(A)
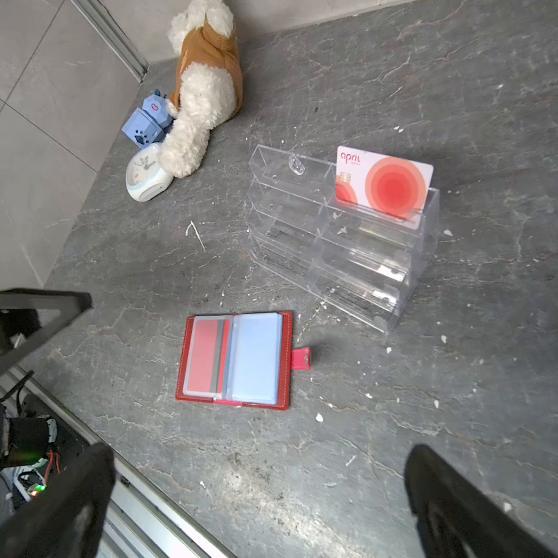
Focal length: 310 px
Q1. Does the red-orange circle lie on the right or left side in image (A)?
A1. Right

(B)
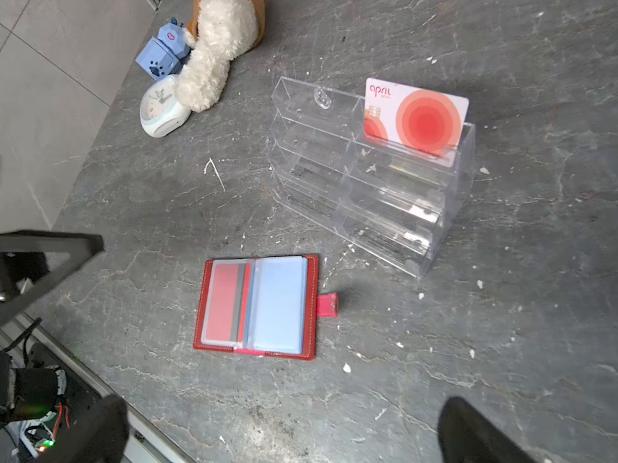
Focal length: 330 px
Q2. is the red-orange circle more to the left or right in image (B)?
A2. Right

